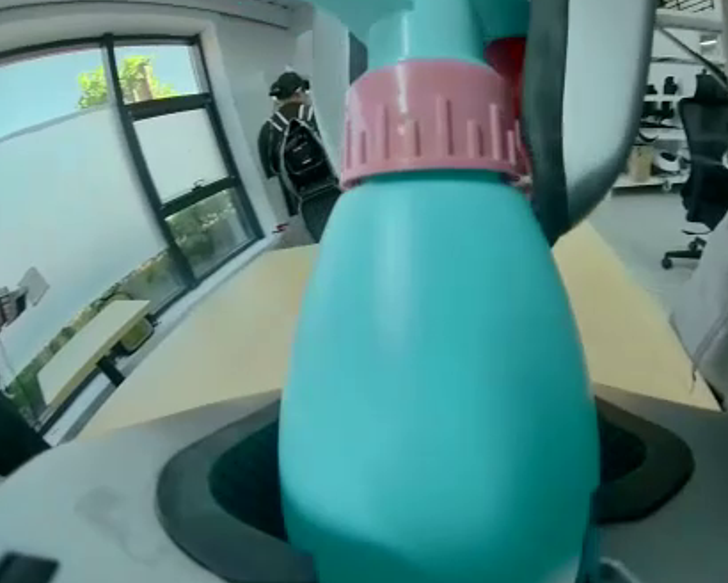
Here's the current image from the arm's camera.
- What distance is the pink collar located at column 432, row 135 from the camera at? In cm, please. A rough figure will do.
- 10 cm
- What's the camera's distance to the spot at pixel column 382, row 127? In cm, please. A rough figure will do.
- 9 cm
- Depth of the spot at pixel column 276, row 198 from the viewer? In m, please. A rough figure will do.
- 2.76 m
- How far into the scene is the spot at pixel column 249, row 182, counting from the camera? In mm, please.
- 2667 mm
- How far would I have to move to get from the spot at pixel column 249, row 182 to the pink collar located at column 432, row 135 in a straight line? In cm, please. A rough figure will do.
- 304 cm
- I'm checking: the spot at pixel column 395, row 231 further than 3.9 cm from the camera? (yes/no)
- yes
